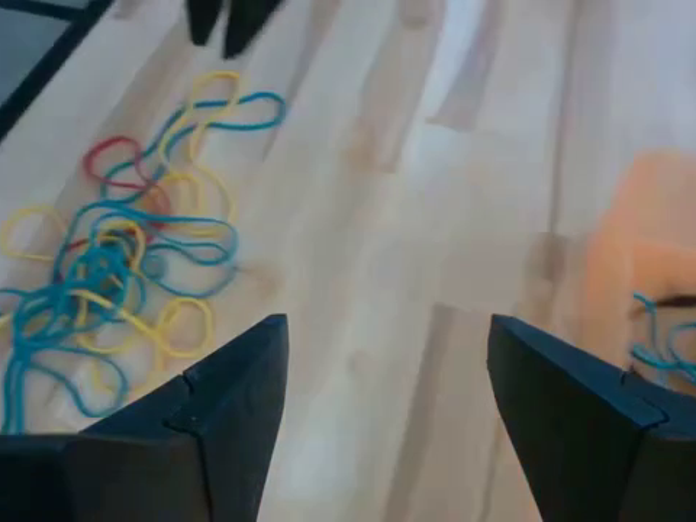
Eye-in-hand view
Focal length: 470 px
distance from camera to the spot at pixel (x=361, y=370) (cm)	25.3
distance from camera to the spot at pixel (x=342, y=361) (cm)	25.6
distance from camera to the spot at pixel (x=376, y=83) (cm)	34.6
